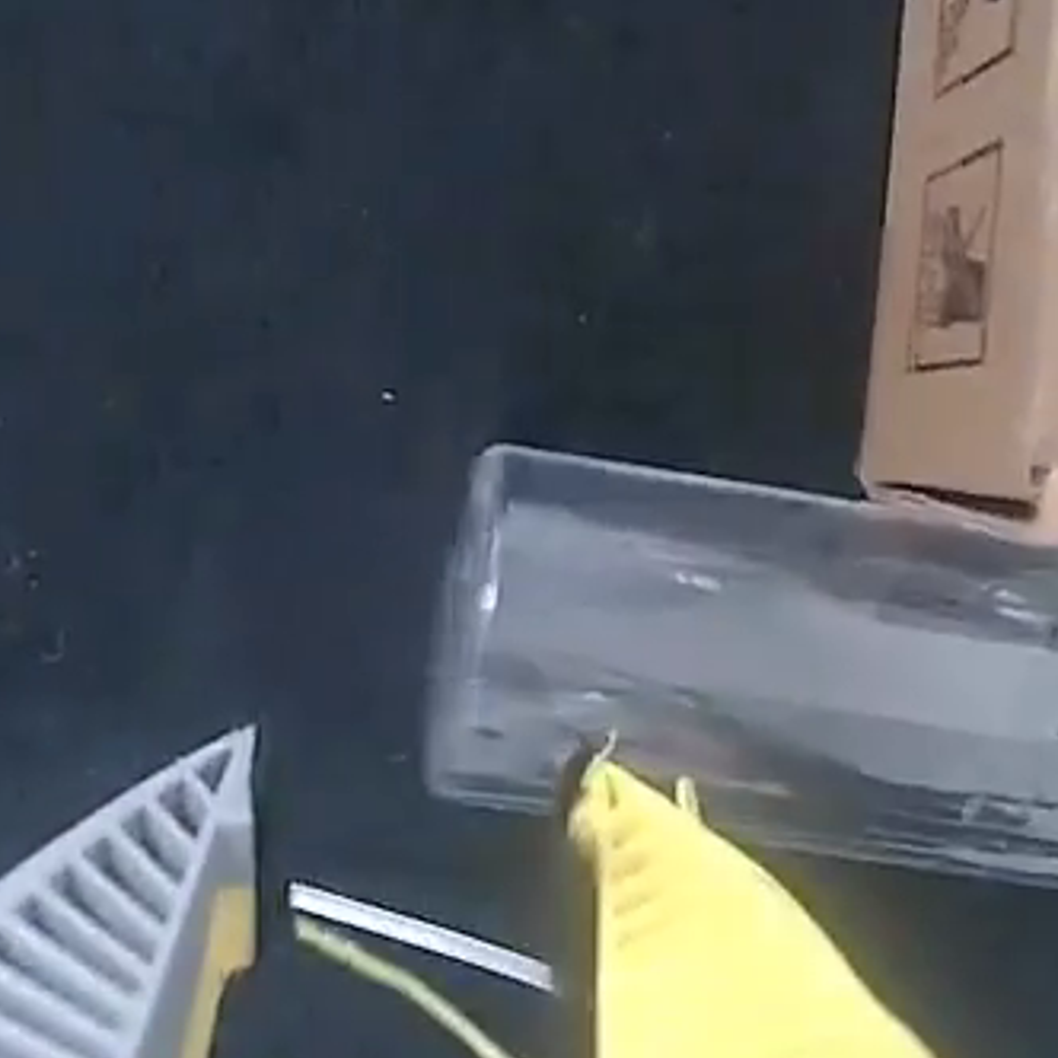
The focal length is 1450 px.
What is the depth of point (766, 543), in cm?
15.8
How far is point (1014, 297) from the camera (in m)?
0.144
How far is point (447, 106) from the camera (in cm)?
18.2
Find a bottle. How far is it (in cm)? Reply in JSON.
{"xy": [881, 680], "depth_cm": 15.4}
